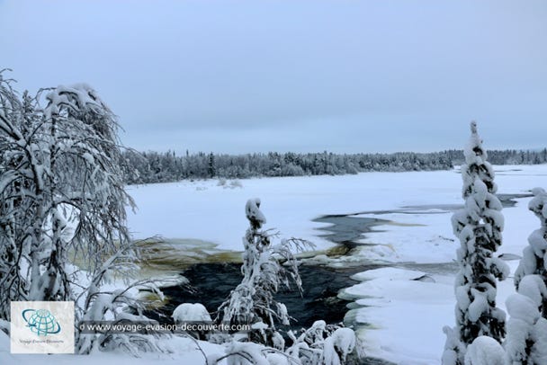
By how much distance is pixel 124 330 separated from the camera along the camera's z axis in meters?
4.70

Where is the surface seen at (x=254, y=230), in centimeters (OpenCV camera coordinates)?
(-33, 82, 650)

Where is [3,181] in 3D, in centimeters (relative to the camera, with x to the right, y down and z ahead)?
(-299, -1, 423)

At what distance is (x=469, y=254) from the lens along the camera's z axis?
5.19 m

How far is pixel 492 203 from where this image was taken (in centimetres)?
504

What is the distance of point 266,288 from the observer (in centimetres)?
655

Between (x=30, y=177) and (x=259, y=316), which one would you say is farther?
(x=259, y=316)

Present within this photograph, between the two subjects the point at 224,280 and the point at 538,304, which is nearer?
the point at 538,304

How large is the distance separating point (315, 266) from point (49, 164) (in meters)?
13.3

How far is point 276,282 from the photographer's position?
639cm

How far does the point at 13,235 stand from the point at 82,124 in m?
2.03

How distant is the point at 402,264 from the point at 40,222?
48.4 ft

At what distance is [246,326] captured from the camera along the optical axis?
595cm

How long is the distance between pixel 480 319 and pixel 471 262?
74 centimetres

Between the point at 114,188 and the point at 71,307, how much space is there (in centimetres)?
164

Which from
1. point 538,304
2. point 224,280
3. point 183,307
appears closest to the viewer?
point 538,304

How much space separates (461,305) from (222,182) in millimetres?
56509

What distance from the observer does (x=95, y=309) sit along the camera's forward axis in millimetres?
4766

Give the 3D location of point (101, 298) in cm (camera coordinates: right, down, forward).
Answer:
(-220, 149, 488)

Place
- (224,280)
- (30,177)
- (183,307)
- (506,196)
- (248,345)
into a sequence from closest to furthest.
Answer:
(248,345) < (30,177) < (183,307) < (224,280) < (506,196)

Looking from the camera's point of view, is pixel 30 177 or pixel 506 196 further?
pixel 506 196

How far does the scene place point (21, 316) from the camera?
4.71m

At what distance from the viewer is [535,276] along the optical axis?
9.05 feet
